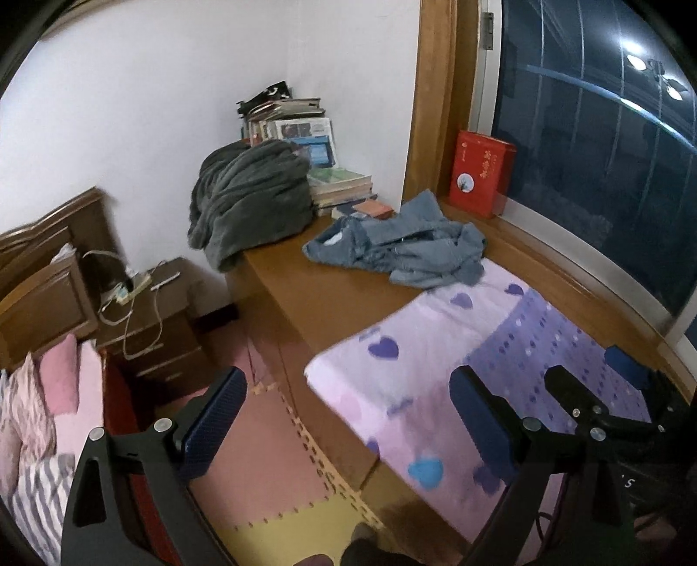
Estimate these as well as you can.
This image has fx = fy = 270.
Looking at this photo, what's the depth of the wooden ledge at (304, 296)? Answer in inches. Round it. Leave out the unit.
Answer:
18
The power strip at (139, 285) and the red box at (479, 173): which is further from the camera?
Answer:
power strip
Camera-to-grey blanket at (252, 196) range? Answer in inches. Round it. Leave out the unit.
Answer:
22
The crumpled blue garment at (401, 248) is how far from the camera? Answer in inches. Round it. Leave out the unit.
Answer:
19
How far does the desk at (330, 296) lie from the point of view of this shot? Answer in inches. Round it. Leave out the unit.
Answer:
18
From this vantage point, how far off is the nightstand at (160, 322)? Answer in inches. Round it. Leave out the unit.
Answer:
31
Checking: how far is point (151, 118) from my camera right now? Answer in inches. Round it. Leave out the unit.
Answer:
26
Figure out whether point (282, 415) or point (355, 294) is nearer the camera.
Answer:
point (355, 294)
